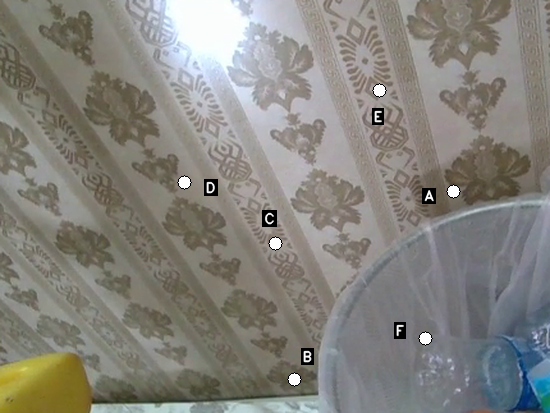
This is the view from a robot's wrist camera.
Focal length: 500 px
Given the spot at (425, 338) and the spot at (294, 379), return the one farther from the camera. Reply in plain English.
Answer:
Given the spot at (425, 338) and the spot at (294, 379), the farther one from the lens is the spot at (294, 379).
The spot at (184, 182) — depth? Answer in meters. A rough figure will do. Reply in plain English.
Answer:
Looking through the camera, the spot at (184, 182) is about 0.48 metres away.
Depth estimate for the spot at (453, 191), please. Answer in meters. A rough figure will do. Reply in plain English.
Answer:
From the look of it, the spot at (453, 191) is 0.42 metres from the camera.
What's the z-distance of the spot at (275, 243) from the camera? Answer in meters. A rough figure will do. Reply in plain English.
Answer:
Along the camera's viewing axis, the spot at (275, 243) is 0.51 metres out.
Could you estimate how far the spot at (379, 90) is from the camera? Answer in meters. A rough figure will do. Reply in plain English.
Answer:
The spot at (379, 90) has a depth from the camera of 0.37 metres.
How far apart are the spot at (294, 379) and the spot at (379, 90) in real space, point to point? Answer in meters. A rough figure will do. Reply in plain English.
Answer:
As the crow flies, the spot at (294, 379) to the spot at (379, 90) is 0.43 metres.
